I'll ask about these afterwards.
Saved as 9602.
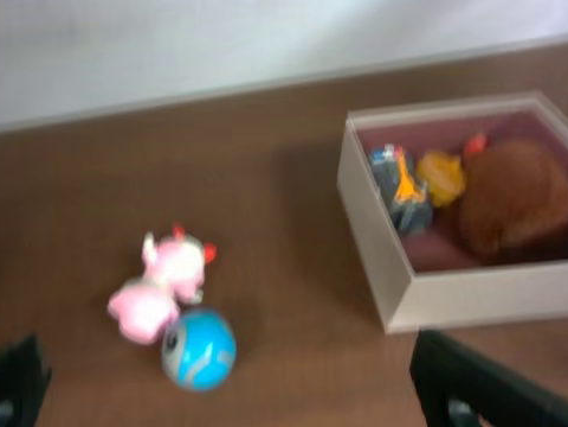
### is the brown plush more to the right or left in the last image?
right

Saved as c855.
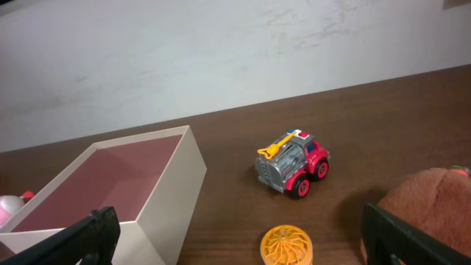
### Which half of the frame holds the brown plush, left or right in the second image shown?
right

